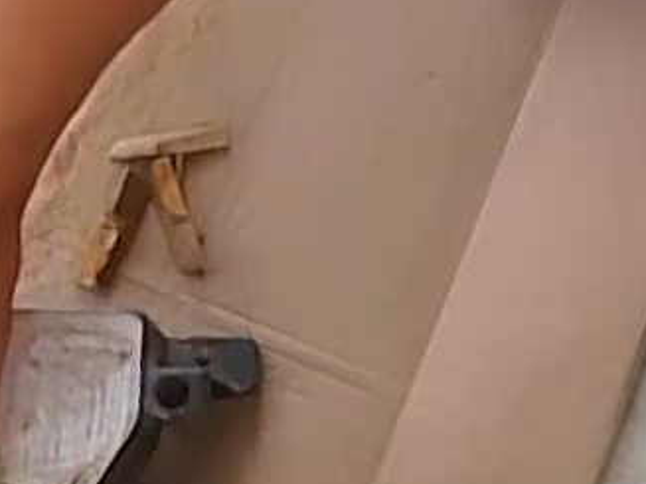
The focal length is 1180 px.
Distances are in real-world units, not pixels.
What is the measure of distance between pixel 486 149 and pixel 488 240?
0.059m

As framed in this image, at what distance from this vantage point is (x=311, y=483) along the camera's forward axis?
2.056 ft

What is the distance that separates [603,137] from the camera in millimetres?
682

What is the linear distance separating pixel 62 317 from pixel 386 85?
23.9 centimetres

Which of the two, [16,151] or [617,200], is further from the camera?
[617,200]

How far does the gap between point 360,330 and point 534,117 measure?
162 millimetres

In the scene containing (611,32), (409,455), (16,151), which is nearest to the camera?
(16,151)

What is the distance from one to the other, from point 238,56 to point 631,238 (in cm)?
24.7

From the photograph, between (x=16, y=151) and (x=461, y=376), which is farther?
(x=461, y=376)

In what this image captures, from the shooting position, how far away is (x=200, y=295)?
2.164ft

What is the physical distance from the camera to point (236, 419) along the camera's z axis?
24.96 inches

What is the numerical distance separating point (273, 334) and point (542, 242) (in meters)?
0.158

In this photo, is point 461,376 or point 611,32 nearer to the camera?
point 461,376

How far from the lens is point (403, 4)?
27.94 inches

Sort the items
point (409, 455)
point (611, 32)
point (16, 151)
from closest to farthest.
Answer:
point (16, 151)
point (409, 455)
point (611, 32)

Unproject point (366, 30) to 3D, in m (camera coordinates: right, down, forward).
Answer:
(0.026, -0.126, 0.701)

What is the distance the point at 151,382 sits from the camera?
0.568 metres

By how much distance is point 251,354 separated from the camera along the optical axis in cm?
63.7

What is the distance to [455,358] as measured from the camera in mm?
641

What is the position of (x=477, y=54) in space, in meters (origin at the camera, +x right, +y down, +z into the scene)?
(0.092, -0.112, 0.703)

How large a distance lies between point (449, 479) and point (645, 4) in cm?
31.3

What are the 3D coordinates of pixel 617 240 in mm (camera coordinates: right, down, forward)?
(166, -1, 663)

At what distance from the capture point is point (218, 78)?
679 mm
